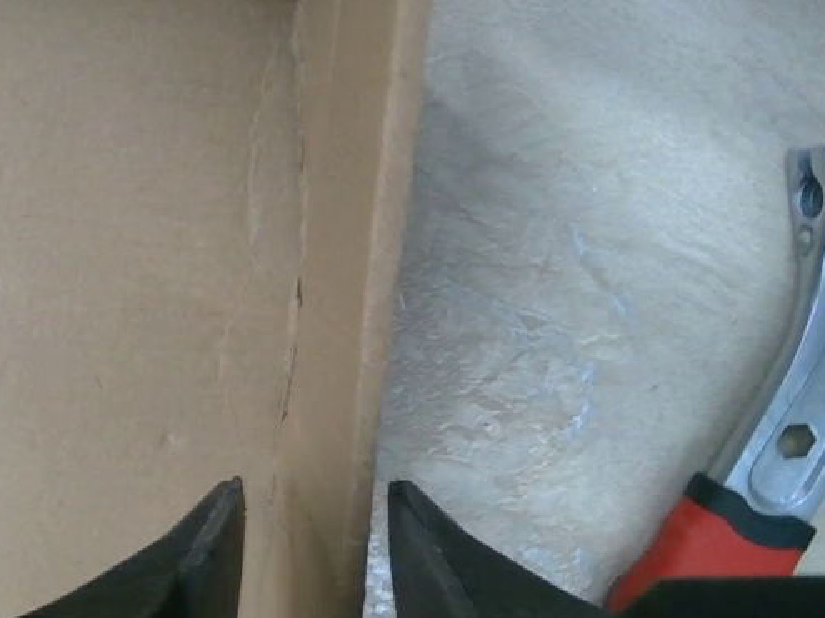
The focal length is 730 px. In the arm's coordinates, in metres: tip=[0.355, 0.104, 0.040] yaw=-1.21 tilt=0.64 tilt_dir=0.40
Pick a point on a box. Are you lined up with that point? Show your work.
Box: at (5, 189)
Where the gripper would land if lowered straight down: (317, 472)
Error right in the image ≈ -0.067 m
Error up in the image ≈ 0.057 m
Image right, in the arm's axes = (cos(yaw), sin(yaw)) = (cos(-1.21), sin(-1.21)) = (0.353, -0.936)
Image up, in the arm's axes = (-sin(yaw), cos(yaw)) = (0.936, 0.353)
Move = error right · image right + error up · image up = -0.067 · (0.353, -0.936) + 0.057 · (0.936, 0.353) = (0.030, 0.083) m
Goal = tip + move = (0.355, 0.104) + (0.030, 0.083) = (0.385, 0.187) m
Length of the move = √(0.030² + 0.083²) = 0.088 m
Lined up (within 0.02 m)? 0.088 ≥ 0.02, so no
